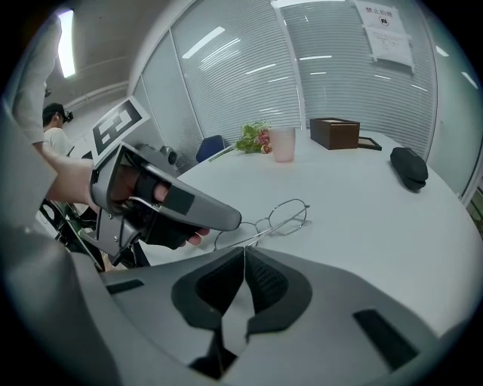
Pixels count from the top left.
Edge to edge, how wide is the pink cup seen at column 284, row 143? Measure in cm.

Looks like 7.0cm.

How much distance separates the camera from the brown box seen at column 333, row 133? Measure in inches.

11.8in or so.

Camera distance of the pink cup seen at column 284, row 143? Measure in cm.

It's about 28.6cm away.

